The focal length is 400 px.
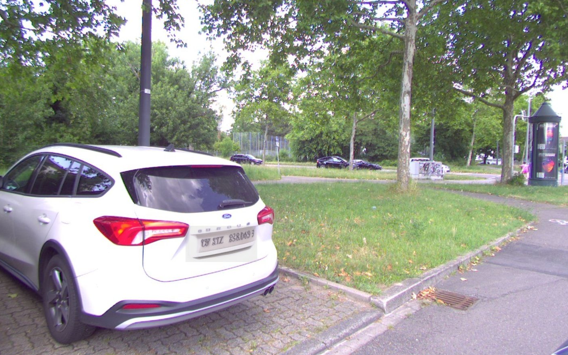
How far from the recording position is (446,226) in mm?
7873

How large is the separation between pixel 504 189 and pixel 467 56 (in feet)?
20.9

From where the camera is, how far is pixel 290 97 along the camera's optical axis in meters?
43.6

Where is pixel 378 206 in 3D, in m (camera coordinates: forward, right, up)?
(10.07, 2.27, -0.66)

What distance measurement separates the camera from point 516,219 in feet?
31.3

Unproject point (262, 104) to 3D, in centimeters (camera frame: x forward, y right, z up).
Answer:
(3983, -223, 709)

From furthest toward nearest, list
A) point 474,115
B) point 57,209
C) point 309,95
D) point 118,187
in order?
point 474,115
point 309,95
point 57,209
point 118,187

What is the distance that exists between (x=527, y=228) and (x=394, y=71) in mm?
9950

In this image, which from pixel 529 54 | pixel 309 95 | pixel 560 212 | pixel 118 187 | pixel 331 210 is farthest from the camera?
pixel 309 95

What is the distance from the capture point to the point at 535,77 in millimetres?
21694

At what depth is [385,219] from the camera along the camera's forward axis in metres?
8.04

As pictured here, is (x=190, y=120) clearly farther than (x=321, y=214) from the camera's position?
Yes

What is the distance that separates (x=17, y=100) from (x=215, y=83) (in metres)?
13.3

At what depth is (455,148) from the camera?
68.5 metres

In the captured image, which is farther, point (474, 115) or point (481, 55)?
point (474, 115)

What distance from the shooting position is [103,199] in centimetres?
284

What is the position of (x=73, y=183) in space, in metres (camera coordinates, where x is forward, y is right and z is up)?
(3.20, -1.76, -0.05)

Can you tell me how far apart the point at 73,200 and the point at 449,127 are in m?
74.4

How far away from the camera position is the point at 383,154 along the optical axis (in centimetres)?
6541

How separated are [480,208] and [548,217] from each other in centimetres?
173

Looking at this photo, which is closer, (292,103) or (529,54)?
(529,54)

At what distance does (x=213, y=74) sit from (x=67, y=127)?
32.0ft

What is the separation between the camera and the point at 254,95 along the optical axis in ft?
143
